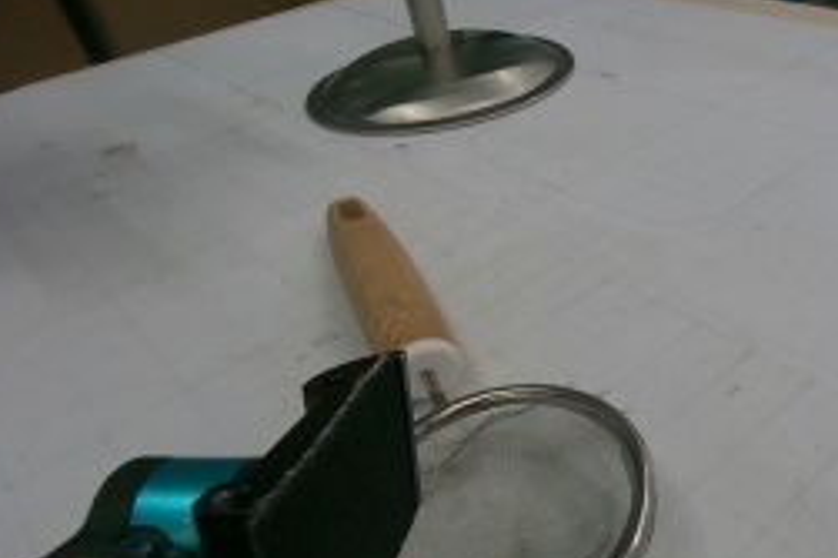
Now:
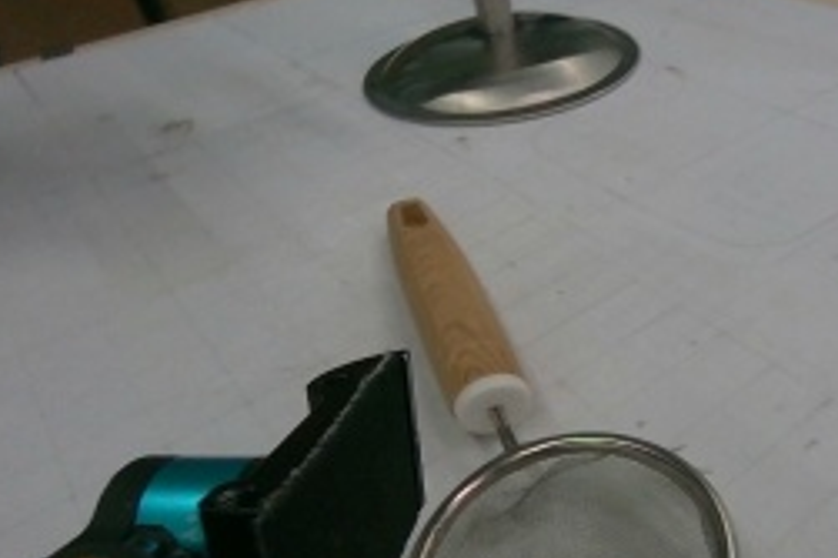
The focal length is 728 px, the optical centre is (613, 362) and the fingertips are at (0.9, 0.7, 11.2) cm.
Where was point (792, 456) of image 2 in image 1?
[715, 401]
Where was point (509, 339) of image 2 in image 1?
[444, 316]
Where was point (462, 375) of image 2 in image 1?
[392, 342]
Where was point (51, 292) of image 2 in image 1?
out of view
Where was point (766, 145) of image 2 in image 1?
[694, 135]
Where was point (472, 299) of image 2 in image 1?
[406, 278]
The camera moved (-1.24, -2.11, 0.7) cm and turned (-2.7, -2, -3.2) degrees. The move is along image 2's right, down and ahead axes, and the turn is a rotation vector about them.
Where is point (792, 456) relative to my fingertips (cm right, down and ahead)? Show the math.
In image 1: (715, 401)
Lens distortion: small
Without the rotation = (715, 401) rotated by (2.7, 2, 3.2) degrees = (739, 373)
Shift in y = 373 − 456 = -83 px
Pixels from centre = 373 − 362 = 11 px
Depth = (focal length × move down − pixels from centre × move ahead) ÷ shift = (728 × (-2.11) − 11 × 0.7) ÷ (-83) = (-1536.08 − 7.7) ÷ (-83) = -1543.78 ÷ (-83) = 18.6 cm
Right of the camera = (x − centre x) × depth ÷ focal length = (792 − 613) × 18.6 ÷ 728 = 4.6 cm
Down from the camera = (y − centre y) × depth ÷ focal length = (456 − 362) × 18.6 ÷ 728 = 2.4 cm
Offset = (right, down, depth) − fingertips = (4.6, 2.4, 18.6) − (0.9, 0.7, 11.2) = (3.7, 1.7, 7.4) cm
Between the fingers? no
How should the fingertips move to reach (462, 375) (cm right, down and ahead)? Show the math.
In image 1: (392, 342)
Lens distortion: small
Without the rotation = (392, 342) rotated by (2.7, 2, 3.2) degrees = (421, 296)
Shift in y = 296 − 375 = -79 px
Pixels from centre = 296 − 362 = -66 px
Depth = (focal length × move down − pixels from centre × move ahead) ÷ shift = (728 × (-2.11) − (-66) × 0.7) ÷ (-79) = (-1536.08 − (-46.2)) ÷ (-79) = -1489.88 ÷ (-79) = 18.9 cm
Right of the camera = (x − centre x) × depth ÷ focal length = (462 − 613) × 18.9 ÷ 728 = -3.9 cm
Down from the camera = (y − centre y) × depth ÷ focal length = (375 − 362) × 18.9 ÷ 728 = 0.3 cm
Offset = (right, down, depth) − fingertips = (-3.9, 0.3, 18.9) − (0.9, 0.7, 11.2) = (-4.8, -0.4, 7.7) cm
Between the fingers? no
